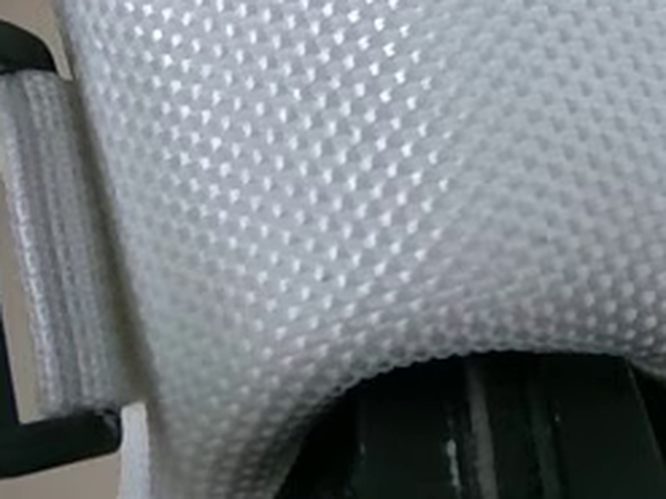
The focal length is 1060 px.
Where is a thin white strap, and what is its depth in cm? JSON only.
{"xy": [66, 260], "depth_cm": 7.2}
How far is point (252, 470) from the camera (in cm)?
7.2
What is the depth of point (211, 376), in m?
0.07
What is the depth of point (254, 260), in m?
0.07
